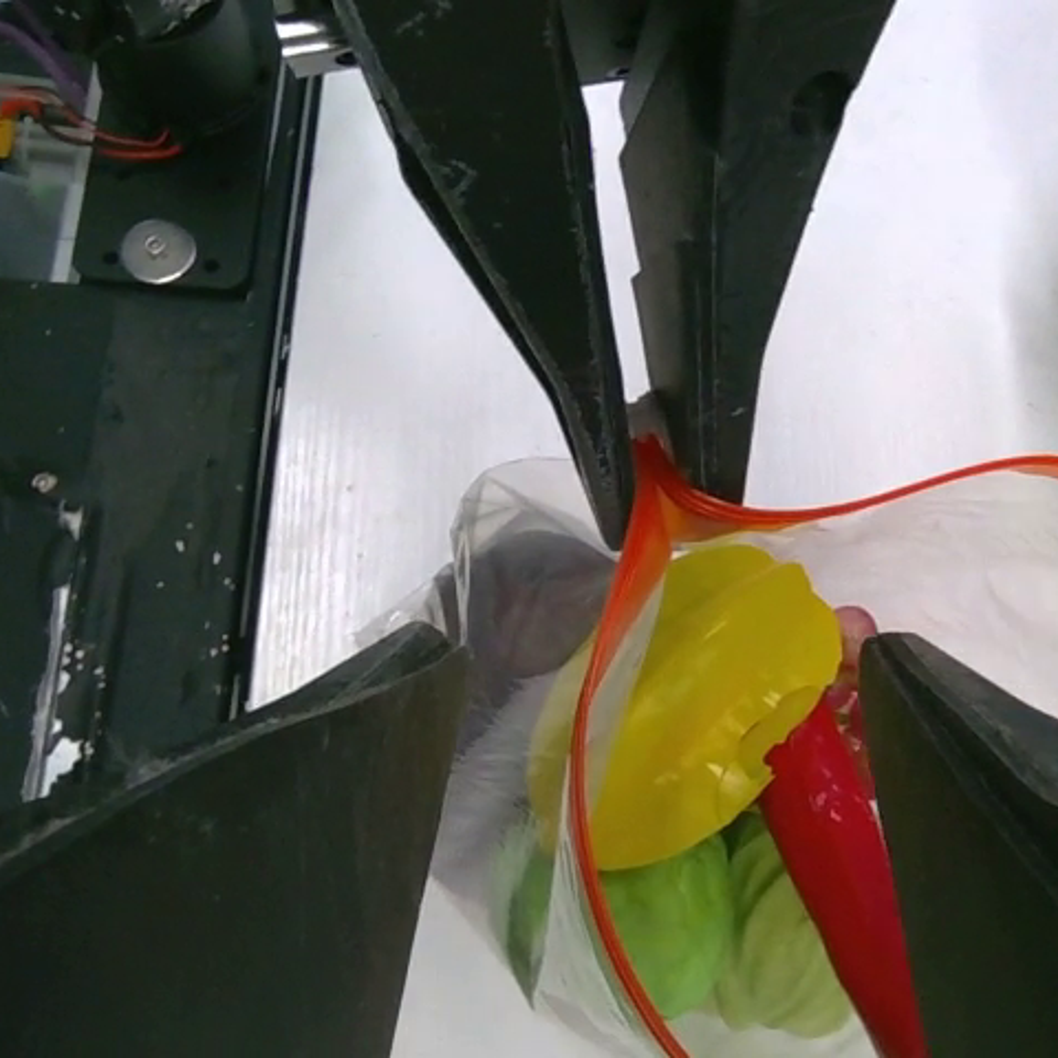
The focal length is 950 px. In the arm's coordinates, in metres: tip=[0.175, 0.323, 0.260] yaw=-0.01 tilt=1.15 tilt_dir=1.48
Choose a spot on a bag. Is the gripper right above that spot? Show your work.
Bag: pixel (651, 783)
Going straight down, the gripper lands at: (639, 656)
Error right in the picture ≈ 0.013 m
Error up in the picture ≈ -0.021 m
Picture right, in the arm's axes = (cos(yaw), sin(yaw)) = (cos(-0.01), sin(-0.01)) = (1.000, -0.010)
Picture up, in the arm's axes = (-sin(yaw), cos(yaw)) = (0.010, 1.000)
Move = error right × picture right + error up × picture up = 0.013 × (1.000, -0.010) + (-0.021) × (0.010, 1.000) = (0.013, -0.021) m
New position = tip + move = (0.175, 0.323) + (0.013, -0.021) = (0.188, 0.302) m
Distance to move = √(0.013² + (-0.021)²) = 0.025 m
Lined up (within 0.02 m)? 0.025 ≥ 0.02, so no
